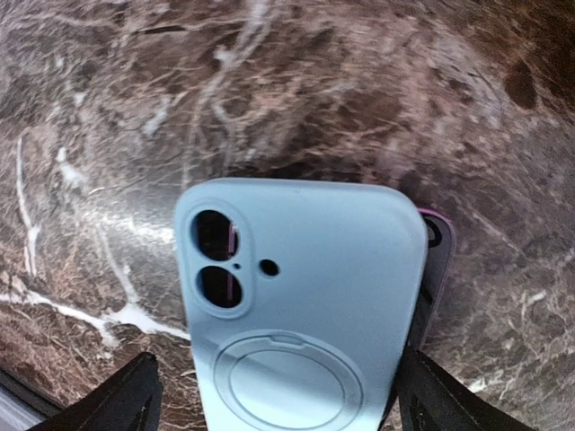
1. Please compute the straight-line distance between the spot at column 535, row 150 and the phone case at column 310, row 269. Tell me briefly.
~3.7 in
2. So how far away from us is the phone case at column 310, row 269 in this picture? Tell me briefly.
The depth is 3.3 in.
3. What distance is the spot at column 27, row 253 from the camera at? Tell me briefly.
It's about 4.7 in away.
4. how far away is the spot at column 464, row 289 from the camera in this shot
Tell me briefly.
Depth: 4.0 in.
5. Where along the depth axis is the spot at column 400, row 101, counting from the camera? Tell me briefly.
Looks like 3.4 in.
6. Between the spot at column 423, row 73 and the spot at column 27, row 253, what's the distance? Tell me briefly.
Somewhere around 7.4 in.
